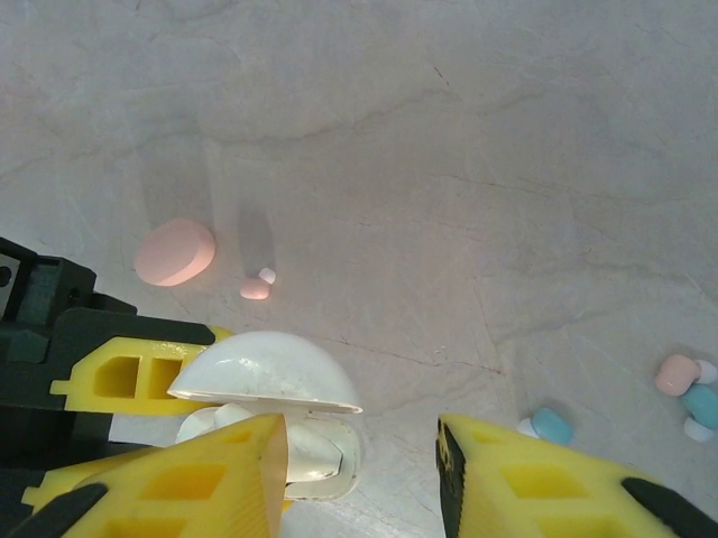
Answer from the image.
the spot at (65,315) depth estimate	11.2 cm
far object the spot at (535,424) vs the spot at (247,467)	The spot at (535,424)
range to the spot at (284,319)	30.7 cm
